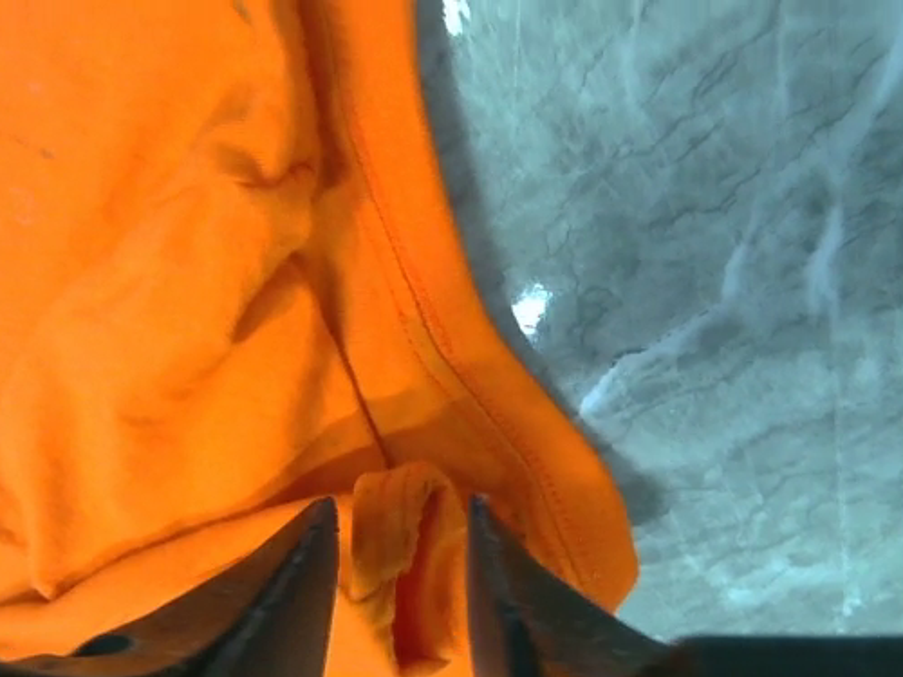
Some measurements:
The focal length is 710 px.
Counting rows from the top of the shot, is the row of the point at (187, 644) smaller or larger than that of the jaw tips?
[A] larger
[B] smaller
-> A
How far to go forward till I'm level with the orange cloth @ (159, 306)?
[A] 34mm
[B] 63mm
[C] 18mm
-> A
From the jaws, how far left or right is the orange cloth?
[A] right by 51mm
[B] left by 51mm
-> B
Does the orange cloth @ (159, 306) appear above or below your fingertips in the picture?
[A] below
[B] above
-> B
